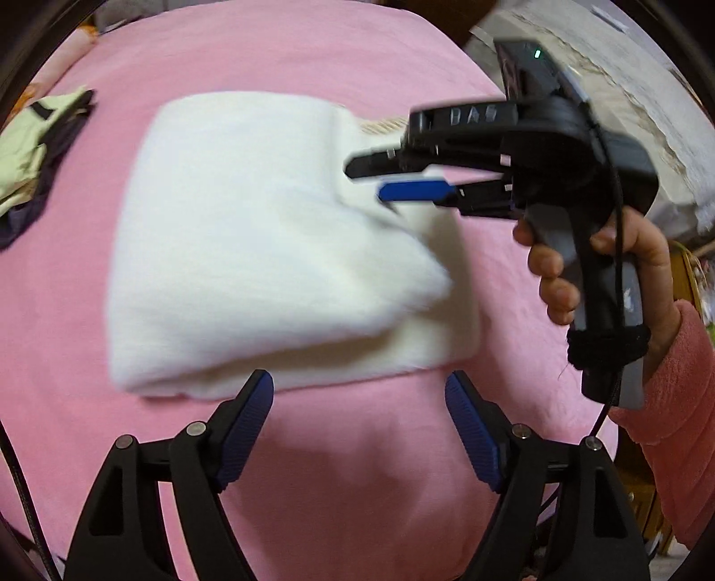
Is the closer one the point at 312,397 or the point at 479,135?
the point at 479,135

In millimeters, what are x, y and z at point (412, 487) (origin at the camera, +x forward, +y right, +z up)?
(207, 53, -168)

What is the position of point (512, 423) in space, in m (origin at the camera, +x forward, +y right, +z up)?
(0.249, 0.175, -0.133)

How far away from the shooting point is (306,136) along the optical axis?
0.726 feet

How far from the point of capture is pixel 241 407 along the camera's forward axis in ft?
0.29

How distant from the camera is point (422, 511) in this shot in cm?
20.2

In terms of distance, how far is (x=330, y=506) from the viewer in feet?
0.61

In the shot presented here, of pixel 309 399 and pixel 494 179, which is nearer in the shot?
pixel 494 179

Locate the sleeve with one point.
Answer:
(684, 402)

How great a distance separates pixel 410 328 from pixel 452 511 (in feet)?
0.65

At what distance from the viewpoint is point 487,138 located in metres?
0.10

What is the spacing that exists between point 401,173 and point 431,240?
0.429 ft

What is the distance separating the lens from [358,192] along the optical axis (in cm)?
22.9

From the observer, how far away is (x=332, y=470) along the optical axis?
19.7 cm

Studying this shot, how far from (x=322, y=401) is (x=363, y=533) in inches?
5.36

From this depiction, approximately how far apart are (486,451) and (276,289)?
0.13 m

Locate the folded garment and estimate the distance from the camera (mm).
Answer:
(249,249), 157 mm

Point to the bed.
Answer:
[335, 52]

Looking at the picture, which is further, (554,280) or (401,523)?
(401,523)

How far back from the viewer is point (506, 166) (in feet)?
0.39
